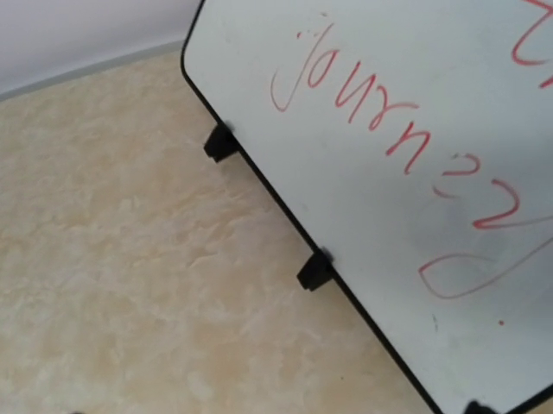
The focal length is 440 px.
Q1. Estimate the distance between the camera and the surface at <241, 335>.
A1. approximately 328 mm

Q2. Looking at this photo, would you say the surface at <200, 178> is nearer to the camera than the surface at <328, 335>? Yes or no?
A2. no

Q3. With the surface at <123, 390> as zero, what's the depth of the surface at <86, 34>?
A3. approximately 178 mm

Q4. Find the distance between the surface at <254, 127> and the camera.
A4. approximately 357 mm

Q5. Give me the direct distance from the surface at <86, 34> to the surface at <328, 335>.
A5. approximately 455 mm

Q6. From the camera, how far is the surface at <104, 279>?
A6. approximately 377 mm

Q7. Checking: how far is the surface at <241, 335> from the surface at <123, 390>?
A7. approximately 107 mm

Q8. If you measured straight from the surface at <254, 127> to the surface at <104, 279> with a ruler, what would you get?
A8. approximately 189 mm

